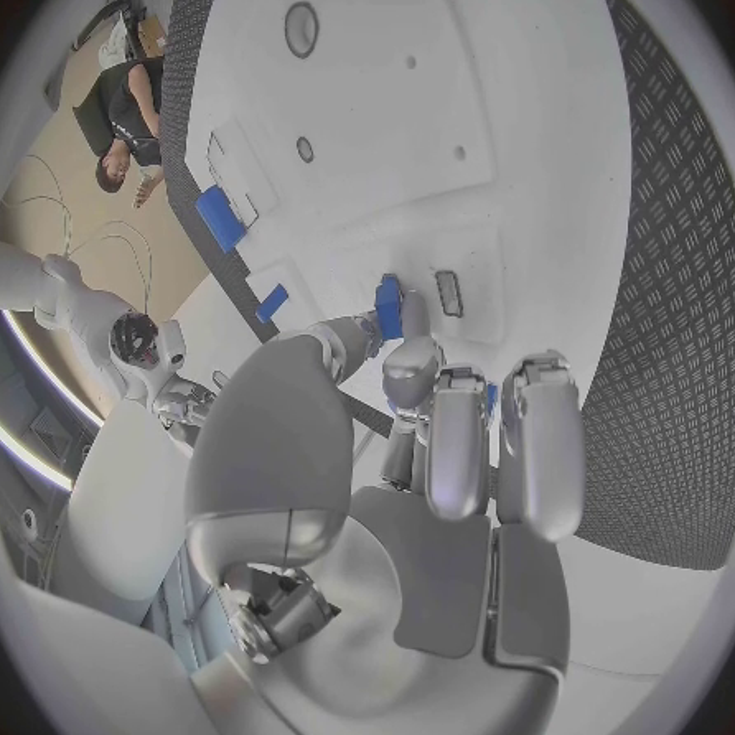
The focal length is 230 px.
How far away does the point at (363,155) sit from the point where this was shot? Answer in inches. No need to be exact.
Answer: 3 inches.
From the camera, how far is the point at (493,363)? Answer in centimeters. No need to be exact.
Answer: The point at (493,363) sits about 12 centimeters away.
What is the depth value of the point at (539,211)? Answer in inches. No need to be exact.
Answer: 2 inches, roughly.
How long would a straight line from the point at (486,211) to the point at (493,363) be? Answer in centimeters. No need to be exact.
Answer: Just about 8 centimeters.
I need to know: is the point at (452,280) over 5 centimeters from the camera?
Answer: Yes.
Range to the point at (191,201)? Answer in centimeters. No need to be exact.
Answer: Around 28 centimeters.
